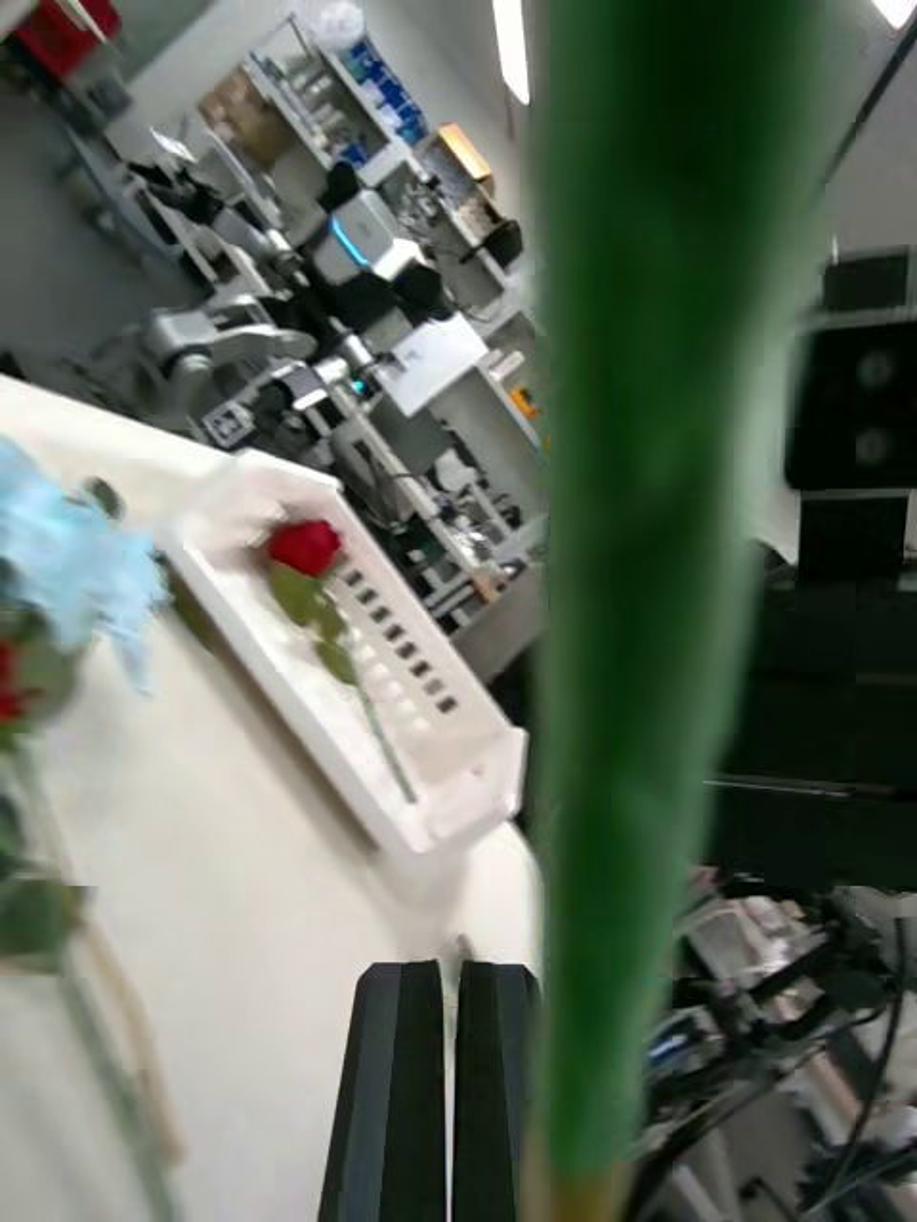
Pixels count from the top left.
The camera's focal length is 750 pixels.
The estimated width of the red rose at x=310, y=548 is 6.9 cm.
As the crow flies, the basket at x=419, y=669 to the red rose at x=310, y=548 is 18.4 cm.
